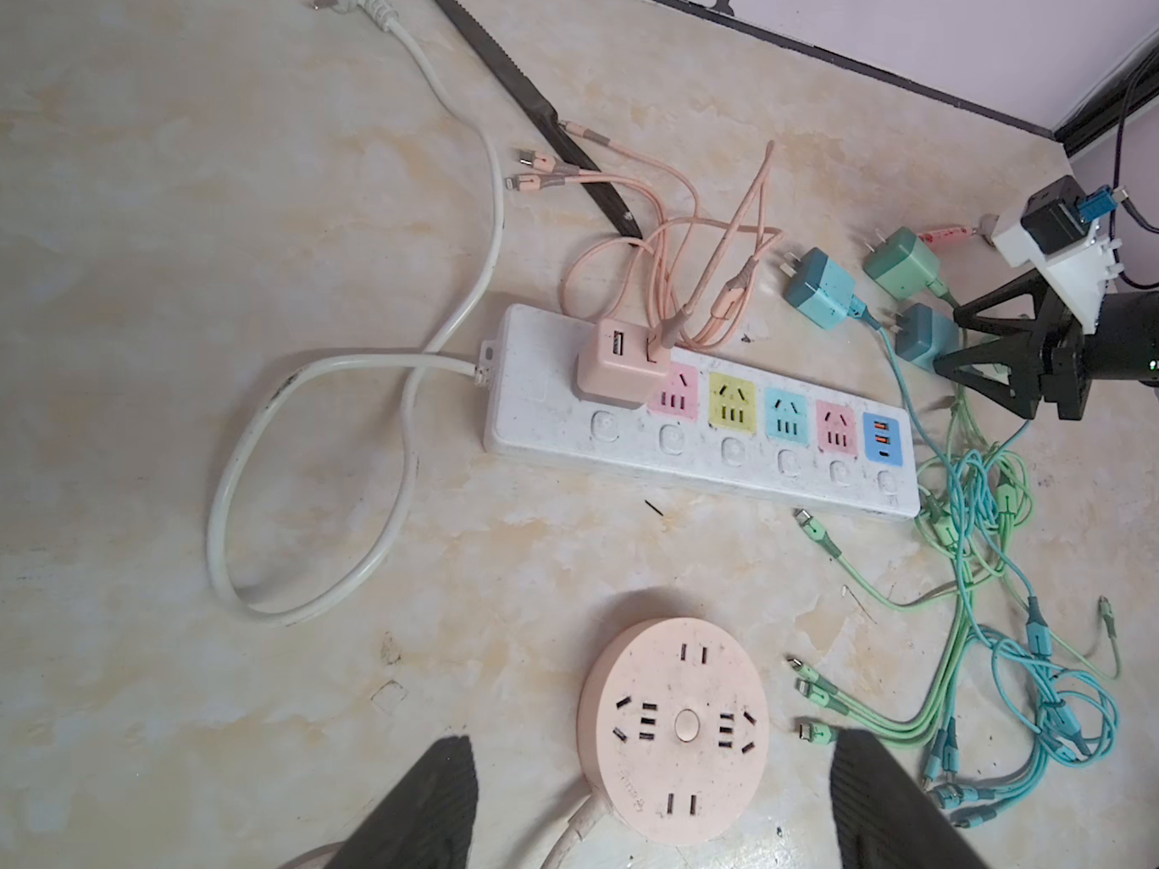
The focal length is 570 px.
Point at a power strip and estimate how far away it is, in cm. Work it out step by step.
Position in the image: (751, 432)
Edges: (686, 485), (717, 357)
Size in pixels = sqrt((717 - 686)^2 + (485 - 357)^2) = 132 px
Physical size: about 8.2 cm
Distance from the camera = focal length * physical size / size in pixels = 570 * 8.2 / 132 = 35.4 cm
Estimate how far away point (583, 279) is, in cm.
37.4
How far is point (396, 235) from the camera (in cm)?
32.8
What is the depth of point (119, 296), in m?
0.264
